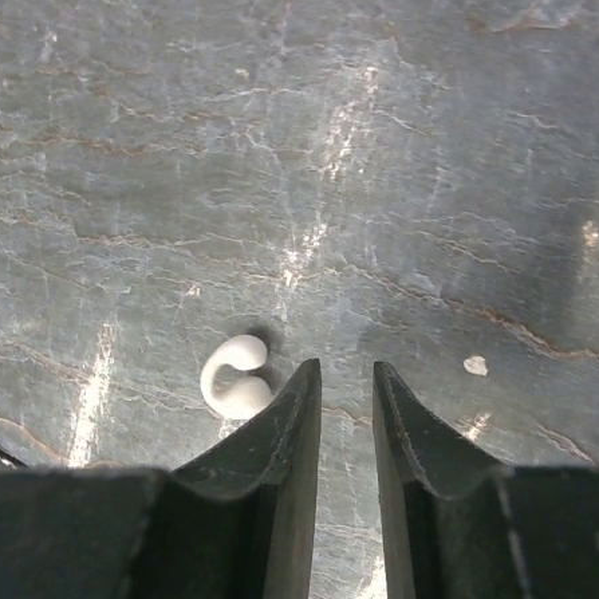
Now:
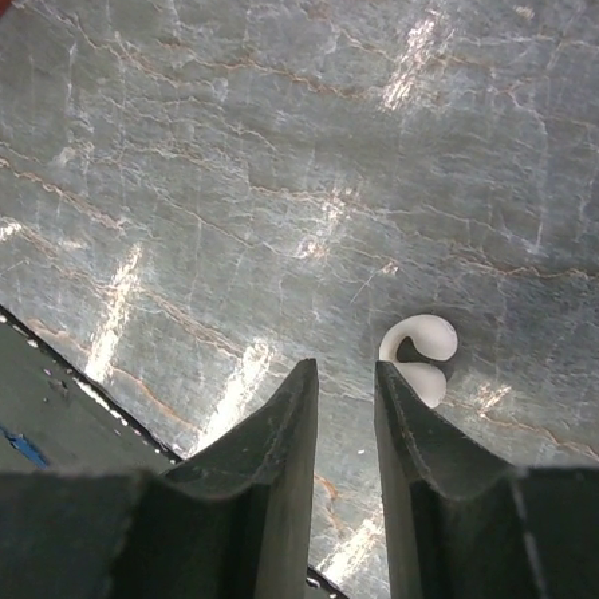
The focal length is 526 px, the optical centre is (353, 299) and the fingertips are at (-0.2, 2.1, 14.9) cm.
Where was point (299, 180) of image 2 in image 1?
[113, 227]
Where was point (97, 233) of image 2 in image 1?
out of view
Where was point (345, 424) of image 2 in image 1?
[191, 434]
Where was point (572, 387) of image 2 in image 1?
[351, 368]
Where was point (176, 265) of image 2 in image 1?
[33, 315]
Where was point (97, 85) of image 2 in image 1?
out of view
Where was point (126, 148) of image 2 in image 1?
out of view
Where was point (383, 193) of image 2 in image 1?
[176, 228]
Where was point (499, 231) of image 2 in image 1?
[265, 245]
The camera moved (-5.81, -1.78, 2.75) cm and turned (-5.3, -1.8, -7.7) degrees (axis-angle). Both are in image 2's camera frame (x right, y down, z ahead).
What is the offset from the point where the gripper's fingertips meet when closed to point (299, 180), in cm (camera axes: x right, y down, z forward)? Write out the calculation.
Same point in image 1: (113, 227)
Lens distortion: small
Without the rotation = (113, 227) rotated by (5.3, 1.8, 7.7) degrees = (143, 147)
Shift in x = 143 - 299 = -156 px
Pixels from centre = 143 - 353 = -210 px
Depth = (focal length × move right - pixels from centre × move ahead) / shift = (526 × (-5.81) - (-210) × 2.75) / (-156) = (-3056.06 - (-577.5)) / (-156) = -2478.56 / (-156) = 15.9 cm
Right of the camera = (x - centre x) × depth / focal length = (299 - 353) × 15.9 / 526 = -1.6 cm
Down from the camera = (y - centre y) × depth / focal length = (180 - 299) × 15.9 / 526 = -3.6 cm
From the fingertips = (right, down, depth) - fingertips = (-1.6, -3.6, 15.9) - (-0.2, 2.1, 14.9) = (-1.4, -5.7, 1.0) cm
Between the fingers? no
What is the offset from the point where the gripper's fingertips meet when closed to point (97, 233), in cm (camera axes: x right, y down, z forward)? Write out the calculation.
Same point in image 1: out of view, so can't triangulate
Estimated depth ≈ 19.5 cm
Right of the camera = (x - centre x) × depth / focal length = (97 - 353) × 19.5 / 526 = -9.5 cm
Down from the camera = (y - centre y) × depth / focal length = (233 - 299) × 19.5 / 526 = -2.4 cm
From the fingertips = (right, down, depth) - fingertips = (-9.5, -2.4, 19.5) - (-0.2, 2.1, 14.9) = (-9.3, -4.5, 4.6) cm
Between the fingers? no
